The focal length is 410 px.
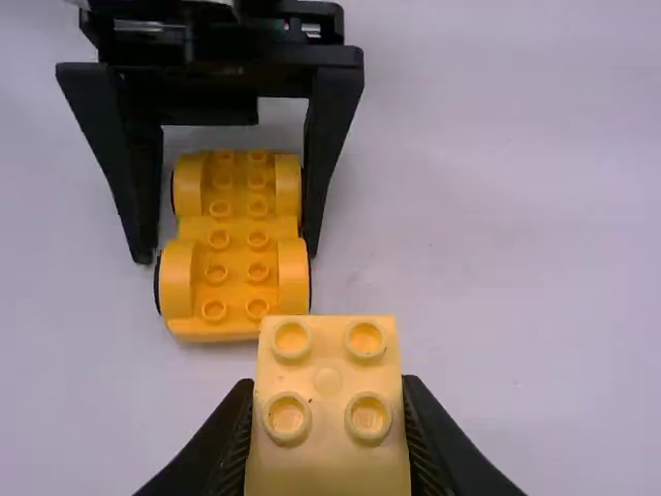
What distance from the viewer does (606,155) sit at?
0.265 metres

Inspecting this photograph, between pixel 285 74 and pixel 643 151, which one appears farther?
pixel 643 151

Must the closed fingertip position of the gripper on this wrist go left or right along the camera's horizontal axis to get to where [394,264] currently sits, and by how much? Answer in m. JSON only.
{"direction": "right", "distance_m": 0.030}

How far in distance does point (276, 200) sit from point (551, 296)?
0.142 metres

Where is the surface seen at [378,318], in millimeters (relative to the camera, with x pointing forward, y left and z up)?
(100, -11, -16)

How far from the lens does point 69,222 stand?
19.1cm

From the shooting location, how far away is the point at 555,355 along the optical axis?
18.3 centimetres

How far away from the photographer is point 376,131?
0.251 metres

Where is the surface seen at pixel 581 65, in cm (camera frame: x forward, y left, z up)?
(32.3, -20.2, 15.1)

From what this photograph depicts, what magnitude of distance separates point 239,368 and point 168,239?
0.072 metres

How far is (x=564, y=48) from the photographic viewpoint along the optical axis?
33.5 centimetres

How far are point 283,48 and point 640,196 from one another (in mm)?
233

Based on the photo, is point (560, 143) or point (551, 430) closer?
point (551, 430)

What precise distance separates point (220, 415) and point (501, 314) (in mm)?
155

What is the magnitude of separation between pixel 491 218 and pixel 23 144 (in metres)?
0.255

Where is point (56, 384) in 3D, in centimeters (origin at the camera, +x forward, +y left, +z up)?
(15.2, 10.5, -5.0)

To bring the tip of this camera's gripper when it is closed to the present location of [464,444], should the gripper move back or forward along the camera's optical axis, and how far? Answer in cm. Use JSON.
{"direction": "back", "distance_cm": 3.2}

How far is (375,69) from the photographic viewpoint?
0.286 m

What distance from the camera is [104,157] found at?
0.507ft

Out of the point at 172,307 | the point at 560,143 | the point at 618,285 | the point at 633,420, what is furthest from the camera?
the point at 560,143

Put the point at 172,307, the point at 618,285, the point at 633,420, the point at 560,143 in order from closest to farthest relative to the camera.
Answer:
the point at 172,307, the point at 633,420, the point at 618,285, the point at 560,143

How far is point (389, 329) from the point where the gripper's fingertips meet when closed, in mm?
21

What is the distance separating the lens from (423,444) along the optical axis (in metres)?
0.073

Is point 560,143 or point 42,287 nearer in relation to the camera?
point 42,287

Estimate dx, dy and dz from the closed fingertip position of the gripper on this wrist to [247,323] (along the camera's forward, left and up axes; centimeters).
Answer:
(5.8, 3.3, 0.8)

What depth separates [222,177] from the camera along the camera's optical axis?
177 mm

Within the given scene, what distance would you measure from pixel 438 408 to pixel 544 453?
0.117 m
